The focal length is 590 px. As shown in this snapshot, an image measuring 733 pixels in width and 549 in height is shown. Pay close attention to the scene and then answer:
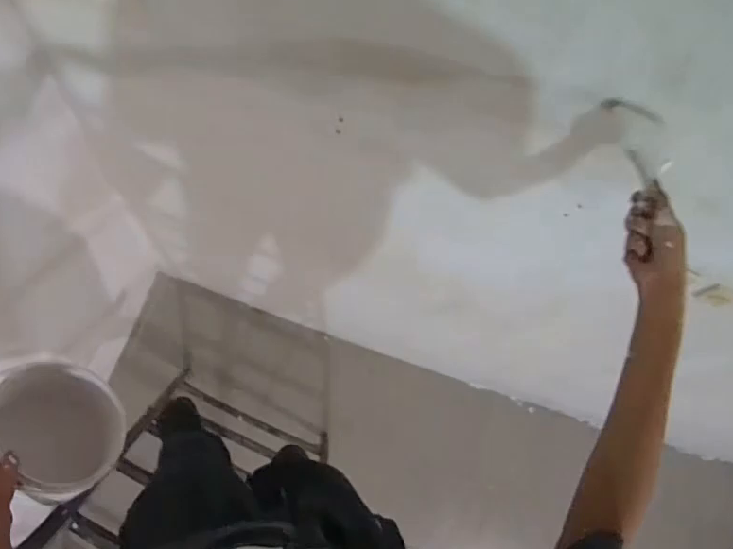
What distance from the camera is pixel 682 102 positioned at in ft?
1.878

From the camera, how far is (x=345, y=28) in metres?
0.665

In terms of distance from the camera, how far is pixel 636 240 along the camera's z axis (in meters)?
0.538

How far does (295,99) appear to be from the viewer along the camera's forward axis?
2.764 feet

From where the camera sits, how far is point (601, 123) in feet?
2.231

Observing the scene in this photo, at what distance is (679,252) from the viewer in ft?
1.683

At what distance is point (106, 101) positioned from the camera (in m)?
0.967

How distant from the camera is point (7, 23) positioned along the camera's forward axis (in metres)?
0.709

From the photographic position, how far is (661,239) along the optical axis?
20.27 inches

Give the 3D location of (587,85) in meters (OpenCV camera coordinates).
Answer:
(0.271, -0.203, 0.625)

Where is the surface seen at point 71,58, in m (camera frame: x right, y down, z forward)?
(-0.483, -0.364, 0.838)

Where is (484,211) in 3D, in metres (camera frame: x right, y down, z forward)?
(0.211, -0.104, 1.017)
